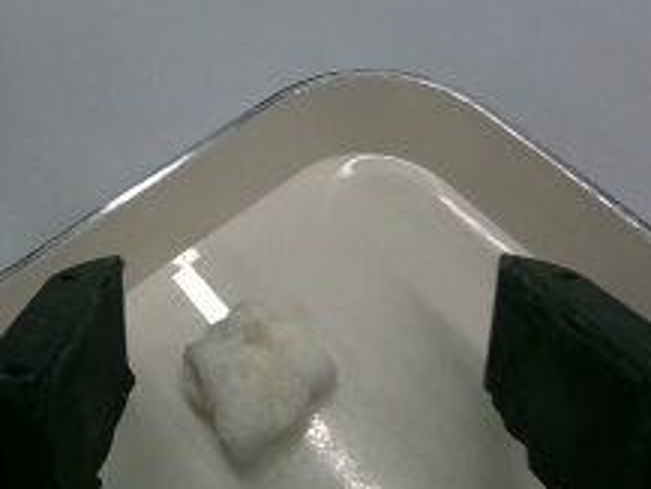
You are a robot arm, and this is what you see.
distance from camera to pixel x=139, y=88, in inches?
It's roughly 6.2 inches from the lens.

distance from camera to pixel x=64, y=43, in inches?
It's roughly 6.5 inches from the lens.

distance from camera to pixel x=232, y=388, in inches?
It's roughly 4.1 inches from the lens.

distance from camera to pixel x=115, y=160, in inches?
It's roughly 5.8 inches from the lens.

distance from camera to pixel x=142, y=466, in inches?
It's roughly 4.3 inches from the lens.

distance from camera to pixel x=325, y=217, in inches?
It's roughly 5.4 inches from the lens.

